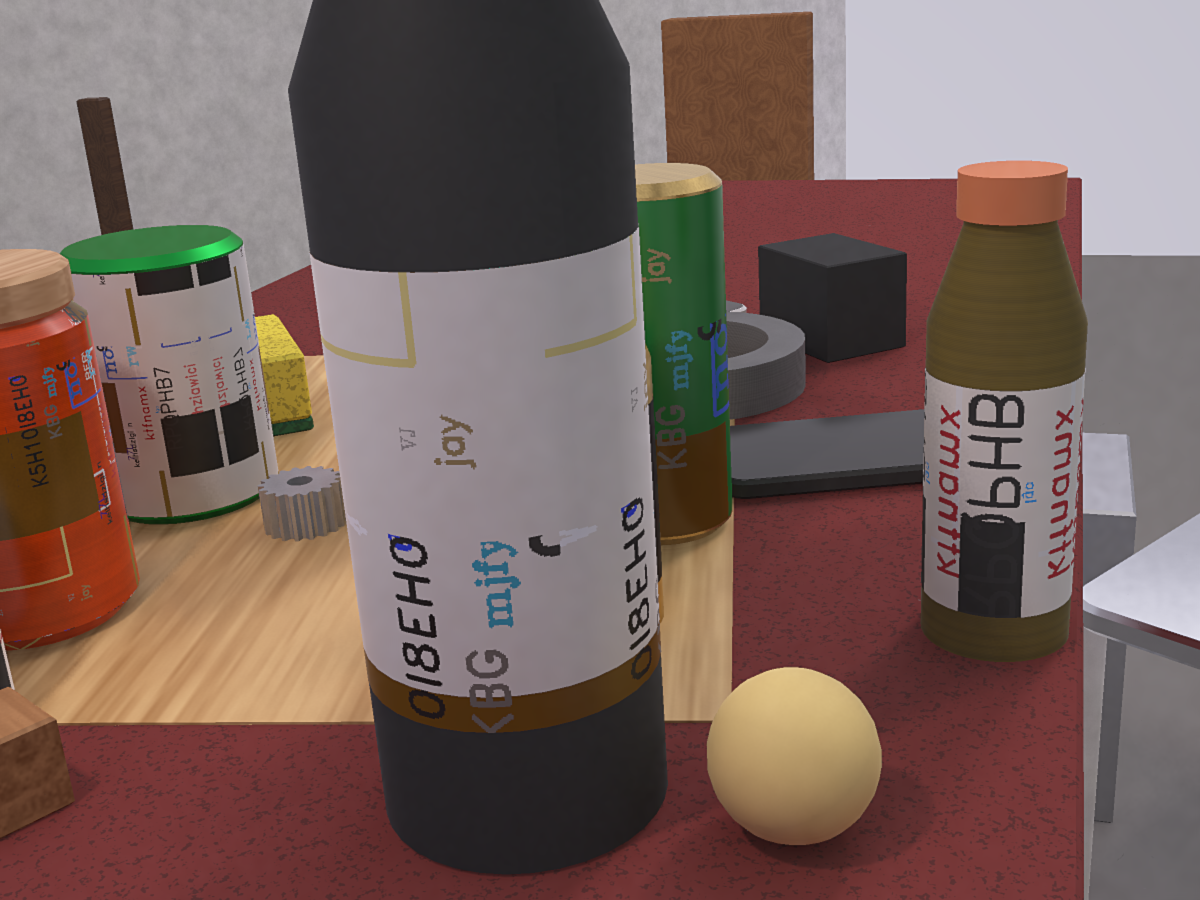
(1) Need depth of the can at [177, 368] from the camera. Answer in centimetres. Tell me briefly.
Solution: About 54.0 cm.
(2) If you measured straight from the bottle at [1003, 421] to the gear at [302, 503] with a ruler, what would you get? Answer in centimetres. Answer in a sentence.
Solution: It's about 27.2 cm.
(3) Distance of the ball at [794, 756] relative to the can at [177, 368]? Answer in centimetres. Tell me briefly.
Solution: Looks like 32.1 cm.
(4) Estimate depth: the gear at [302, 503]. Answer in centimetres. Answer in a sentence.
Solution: It's 53.6 cm away.
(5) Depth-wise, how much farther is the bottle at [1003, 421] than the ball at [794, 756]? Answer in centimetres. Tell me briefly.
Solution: Around 7.3 cm deeper.
